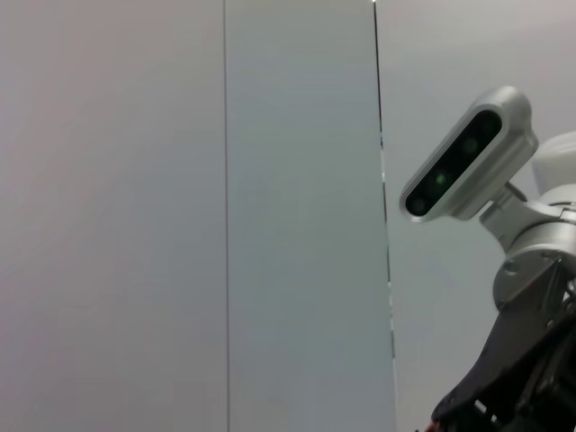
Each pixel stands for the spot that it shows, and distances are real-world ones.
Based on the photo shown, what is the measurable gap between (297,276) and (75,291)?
295 millimetres

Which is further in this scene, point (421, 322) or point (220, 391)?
point (421, 322)

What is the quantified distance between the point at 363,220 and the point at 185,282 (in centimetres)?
35.6

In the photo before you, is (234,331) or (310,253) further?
(310,253)

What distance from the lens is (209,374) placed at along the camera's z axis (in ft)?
1.78

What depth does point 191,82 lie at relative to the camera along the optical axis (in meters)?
0.57

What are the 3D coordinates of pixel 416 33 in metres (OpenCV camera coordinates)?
(0.212, -0.292, 0.873)

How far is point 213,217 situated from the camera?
1.892 feet

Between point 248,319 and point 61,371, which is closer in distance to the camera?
point 61,371

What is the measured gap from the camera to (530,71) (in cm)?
78.2

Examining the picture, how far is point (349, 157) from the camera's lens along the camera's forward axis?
80.4 centimetres

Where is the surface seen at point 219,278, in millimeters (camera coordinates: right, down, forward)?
(-66, 63, 571)

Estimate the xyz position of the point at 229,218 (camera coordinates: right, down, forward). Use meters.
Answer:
(-0.058, 0.000, 0.594)

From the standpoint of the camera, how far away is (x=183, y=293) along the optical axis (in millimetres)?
531

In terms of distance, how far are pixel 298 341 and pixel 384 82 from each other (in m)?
0.46

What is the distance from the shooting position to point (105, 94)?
1.610ft

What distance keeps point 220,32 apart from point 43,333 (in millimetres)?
371

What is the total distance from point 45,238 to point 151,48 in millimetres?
217

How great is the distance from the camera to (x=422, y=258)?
840mm

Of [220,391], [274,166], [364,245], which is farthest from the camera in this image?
[364,245]

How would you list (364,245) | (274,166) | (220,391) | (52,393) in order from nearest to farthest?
(52,393) → (220,391) → (274,166) → (364,245)

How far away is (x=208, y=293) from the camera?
55.6cm

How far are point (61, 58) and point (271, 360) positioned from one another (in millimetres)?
374
